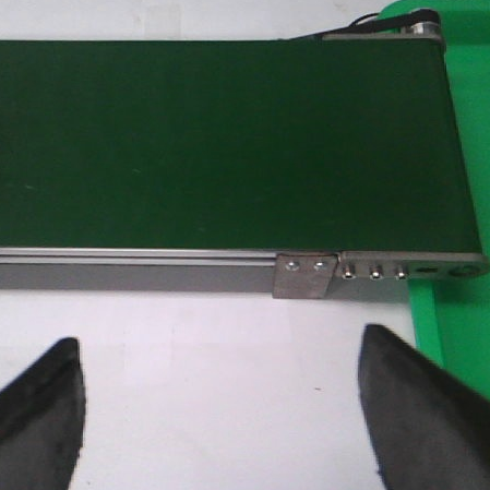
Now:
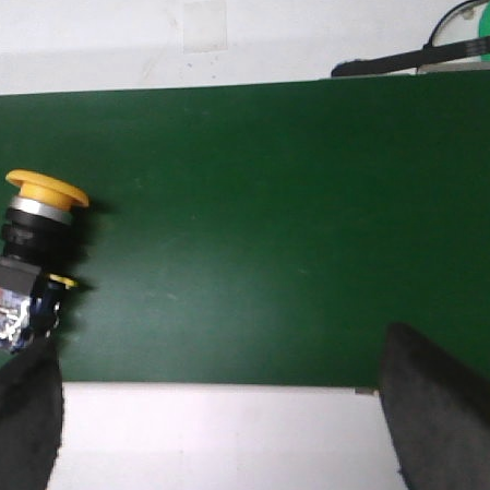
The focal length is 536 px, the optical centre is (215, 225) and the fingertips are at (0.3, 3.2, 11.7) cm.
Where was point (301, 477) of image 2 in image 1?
[227, 364]
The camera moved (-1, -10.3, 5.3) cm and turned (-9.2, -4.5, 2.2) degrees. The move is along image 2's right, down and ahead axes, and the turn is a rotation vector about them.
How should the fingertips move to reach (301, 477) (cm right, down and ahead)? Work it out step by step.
Same point in image 1: (227, 364)
Lens distortion: small
Without the rotation = (227, 364) rotated by (9.2, 4.5, -2.2) degrees = (272, 274)
Parallax in y = 274 − 477 = -203 px
Pixels from centre = 274 − 225 = 49 px
Depth = (focal length × move down − pixels from centre × move ahead) / parallax = (536 × (-10.3) − 49 × 5.3) / (-203) = (-5520.8 − 259.7) / (-203) = -5780.5 / (-203) = 28.5 cm
Right of the camera = (x − centre x) × depth / focal length = (301 − 215) × 28.5 / 536 = 4.6 cm
Down from the camera = (y − centre y) × depth / focal length = (477 − 225) × 28.5 / 536 = 13.4 cm
From the fingertips = (right, down, depth) − fingertips = (4.6, 13.4, 28.5) − (0.3, 3.2, 11.7) = (4.3, 10.2, 16.8) cm
Between the fingers? no
